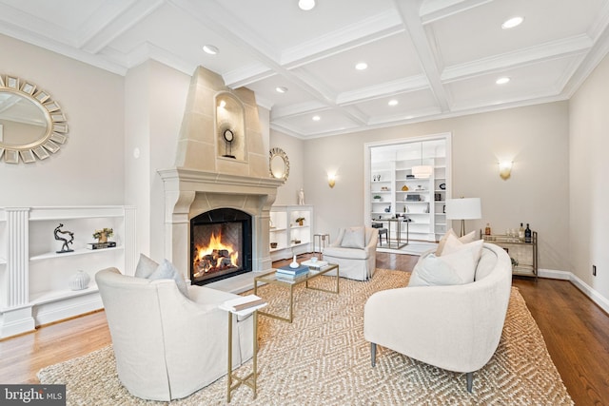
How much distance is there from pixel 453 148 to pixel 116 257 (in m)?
5.63

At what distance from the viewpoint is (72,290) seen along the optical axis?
304 cm

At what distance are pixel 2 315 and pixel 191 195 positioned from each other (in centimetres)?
195

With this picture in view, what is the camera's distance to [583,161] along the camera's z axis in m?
3.86

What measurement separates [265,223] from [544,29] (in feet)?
13.9

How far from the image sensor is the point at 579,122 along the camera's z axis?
4027 millimetres

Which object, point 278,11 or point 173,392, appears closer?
point 173,392

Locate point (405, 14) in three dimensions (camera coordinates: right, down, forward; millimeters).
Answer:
(903, -1678, 2562)

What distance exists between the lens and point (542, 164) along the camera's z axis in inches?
182

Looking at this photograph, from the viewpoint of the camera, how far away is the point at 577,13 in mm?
2730

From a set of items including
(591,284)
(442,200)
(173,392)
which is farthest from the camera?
(442,200)

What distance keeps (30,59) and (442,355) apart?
4509mm

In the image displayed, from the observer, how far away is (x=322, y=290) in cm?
384

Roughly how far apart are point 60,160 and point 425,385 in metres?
4.02

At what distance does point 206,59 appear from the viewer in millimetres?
3580

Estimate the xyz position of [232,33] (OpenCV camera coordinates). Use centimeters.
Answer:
(-71, -168, 286)

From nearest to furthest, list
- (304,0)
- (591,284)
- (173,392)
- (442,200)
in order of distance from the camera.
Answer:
(173,392) → (304,0) → (591,284) → (442,200)

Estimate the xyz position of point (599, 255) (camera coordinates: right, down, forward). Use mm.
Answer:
(3483, 619, 3402)

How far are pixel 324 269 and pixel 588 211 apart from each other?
11.4 ft

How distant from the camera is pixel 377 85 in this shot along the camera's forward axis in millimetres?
4414

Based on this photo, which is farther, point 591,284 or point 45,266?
point 591,284

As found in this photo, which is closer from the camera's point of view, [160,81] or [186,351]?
[186,351]

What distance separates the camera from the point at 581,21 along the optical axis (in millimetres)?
2855
